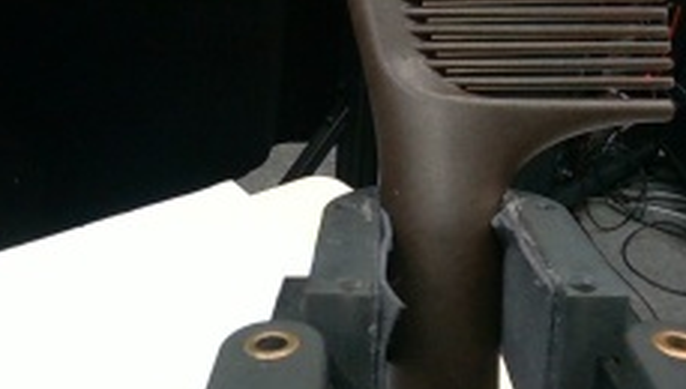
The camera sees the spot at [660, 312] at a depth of 1.397 metres.
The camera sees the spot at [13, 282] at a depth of 0.418 metres.
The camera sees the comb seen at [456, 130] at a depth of 0.088 metres.
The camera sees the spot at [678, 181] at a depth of 1.872 metres.
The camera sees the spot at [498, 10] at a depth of 0.089 metres.
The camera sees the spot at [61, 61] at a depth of 0.592 metres.
